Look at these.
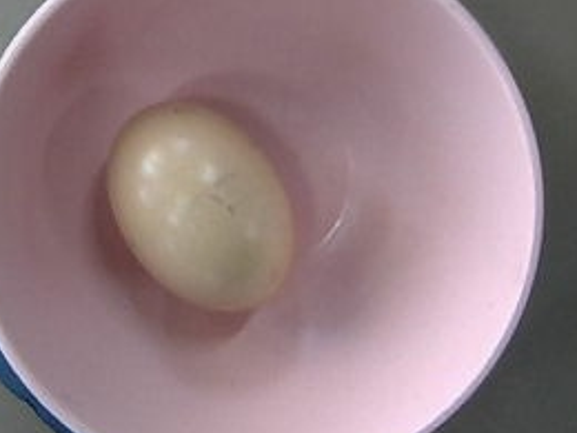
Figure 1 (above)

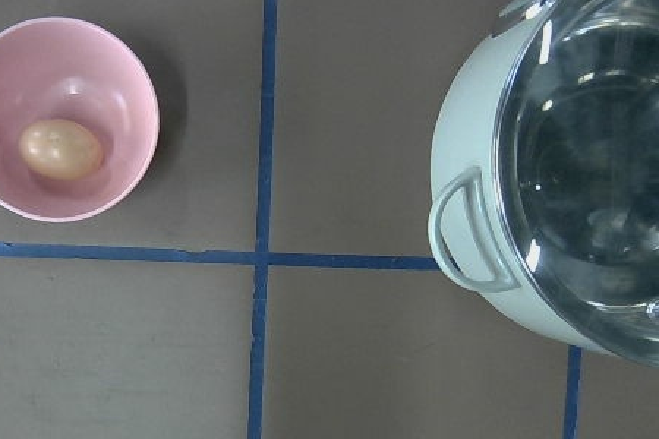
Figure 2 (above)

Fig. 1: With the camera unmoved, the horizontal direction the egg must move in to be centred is right.
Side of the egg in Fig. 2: left.
